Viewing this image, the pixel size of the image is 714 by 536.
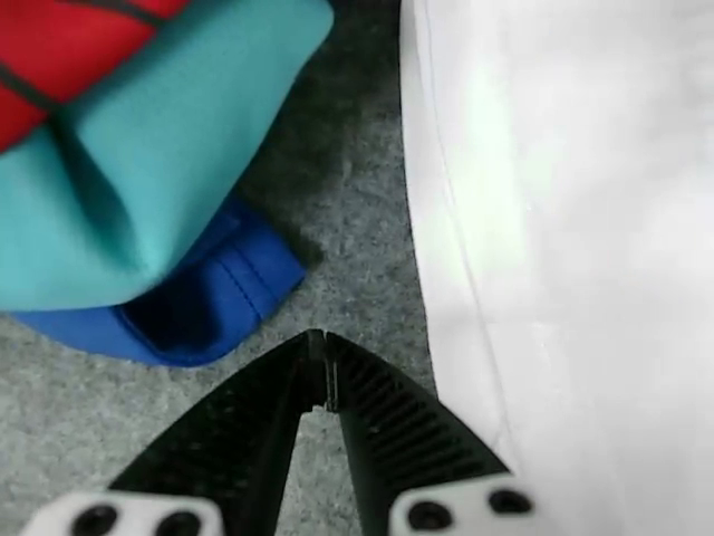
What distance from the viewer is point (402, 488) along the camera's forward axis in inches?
3.18

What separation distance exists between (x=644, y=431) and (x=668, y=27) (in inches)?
4.07

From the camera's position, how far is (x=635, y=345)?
13.0 cm

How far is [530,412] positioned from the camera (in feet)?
0.43

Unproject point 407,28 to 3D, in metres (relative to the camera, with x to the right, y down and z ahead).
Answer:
(0.017, -0.061, 0.134)

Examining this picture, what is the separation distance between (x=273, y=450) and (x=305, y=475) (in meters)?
0.05

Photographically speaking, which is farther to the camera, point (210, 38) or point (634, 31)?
point (634, 31)

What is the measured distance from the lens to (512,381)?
0.432ft

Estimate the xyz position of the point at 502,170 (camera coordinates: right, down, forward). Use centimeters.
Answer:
(4.2, -2.4, 13.3)

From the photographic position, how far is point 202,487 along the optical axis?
0.08 meters

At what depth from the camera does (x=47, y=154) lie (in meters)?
0.08

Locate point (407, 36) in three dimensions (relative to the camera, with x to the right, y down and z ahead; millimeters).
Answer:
(17, -59, 134)

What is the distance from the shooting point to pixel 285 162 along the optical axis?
0.14 m

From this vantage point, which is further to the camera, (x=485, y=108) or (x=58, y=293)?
(x=485, y=108)

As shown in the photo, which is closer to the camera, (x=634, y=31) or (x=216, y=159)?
(x=216, y=159)

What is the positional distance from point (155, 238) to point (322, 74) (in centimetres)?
7.4

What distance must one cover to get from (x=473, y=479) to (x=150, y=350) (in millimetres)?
74

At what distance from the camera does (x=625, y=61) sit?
13.0cm

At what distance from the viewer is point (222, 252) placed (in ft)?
0.43

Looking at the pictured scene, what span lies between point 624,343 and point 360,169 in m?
0.08

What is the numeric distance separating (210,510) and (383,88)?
4.24 inches
